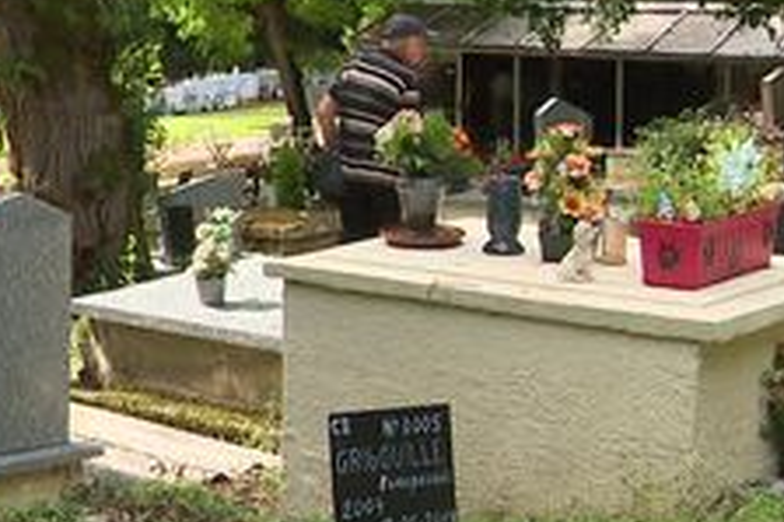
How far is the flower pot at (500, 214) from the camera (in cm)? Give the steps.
Endpoints: (503, 173), (502, 256)
Physical span ≈ 38.5 cm
Apparent span = √((503 − 502)² + (256 − 173)²) = 83 px
Focal length ≈ 2090 px
Distance from the camera = focal length × physical span / apparent span = 2090 × 38.5 / 83 = 969.5 cm
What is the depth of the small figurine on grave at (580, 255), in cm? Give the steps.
Endpoints: (586, 221), (576, 281)
Physical span ≈ 26.8 cm
Apparent span = √((586 − 576)² + (281 − 221)²) = 61 px
Distance from the camera = focal length × physical span / apparent span = 2090 × 26.8 / 61 = 918.2 cm
